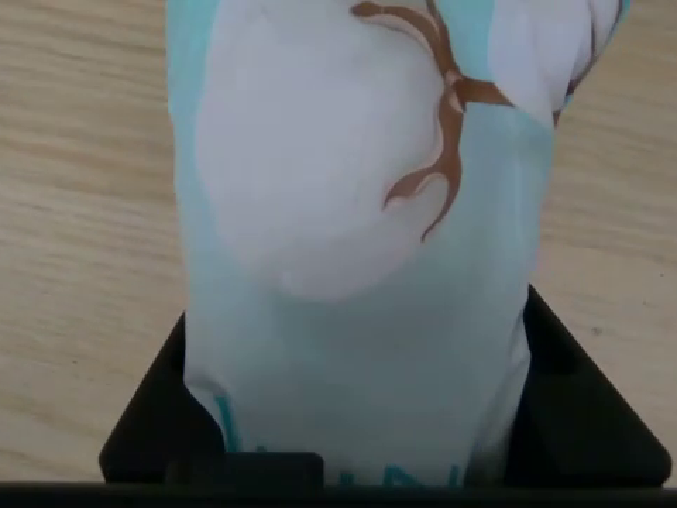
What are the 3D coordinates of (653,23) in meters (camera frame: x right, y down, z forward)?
(0.114, -0.084, 0.168)

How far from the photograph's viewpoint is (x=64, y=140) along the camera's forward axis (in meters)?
0.152

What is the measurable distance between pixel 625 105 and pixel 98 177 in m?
0.185

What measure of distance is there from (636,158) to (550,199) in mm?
34

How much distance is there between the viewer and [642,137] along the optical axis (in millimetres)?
163

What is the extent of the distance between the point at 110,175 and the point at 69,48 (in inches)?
1.93

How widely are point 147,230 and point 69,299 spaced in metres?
0.033

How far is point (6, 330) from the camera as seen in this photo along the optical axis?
0.142 meters

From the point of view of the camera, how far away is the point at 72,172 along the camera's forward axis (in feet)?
0.494

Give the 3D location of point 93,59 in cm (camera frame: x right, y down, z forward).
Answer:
(-8.5, -6.8, 15.6)

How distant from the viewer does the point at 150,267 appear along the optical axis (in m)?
0.148

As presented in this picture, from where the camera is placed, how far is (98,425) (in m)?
0.139

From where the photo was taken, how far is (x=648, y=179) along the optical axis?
162 millimetres

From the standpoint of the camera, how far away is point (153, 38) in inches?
6.22

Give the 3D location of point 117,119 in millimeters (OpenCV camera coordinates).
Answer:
(-76, -46, 154)

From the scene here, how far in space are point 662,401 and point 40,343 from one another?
20.5 centimetres

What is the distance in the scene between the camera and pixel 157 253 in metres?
0.149

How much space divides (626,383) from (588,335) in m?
0.020
